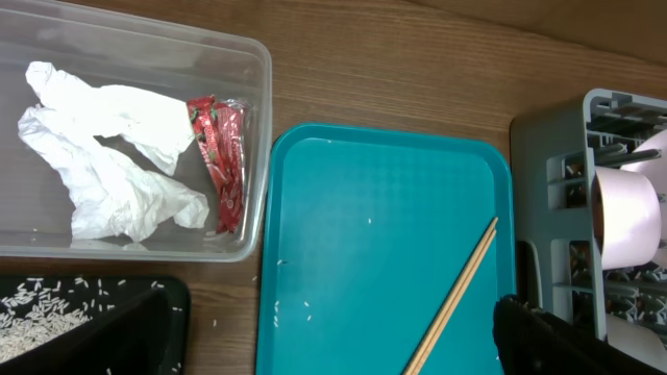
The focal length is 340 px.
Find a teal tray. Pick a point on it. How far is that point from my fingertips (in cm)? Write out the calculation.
Where the fingertips would meet: pixel (330, 308), depth ≈ 9.5 cm
Teal tray: pixel (388, 198), depth ≈ 39.9 cm
Ahead = object depth − fingertip depth = 39.9 − 9.5 = 30.4 cm
Right of the fingertips ≈ 6.4 cm
Down from the fingertips ≈ -2.2 cm
Distance = √(ahead² + right² + down²) = √(30.4² + 6.4² + (-2.2)²) = 31.1 cm
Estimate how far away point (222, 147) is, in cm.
33.6
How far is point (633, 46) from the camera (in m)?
0.506
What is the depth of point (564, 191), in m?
0.377
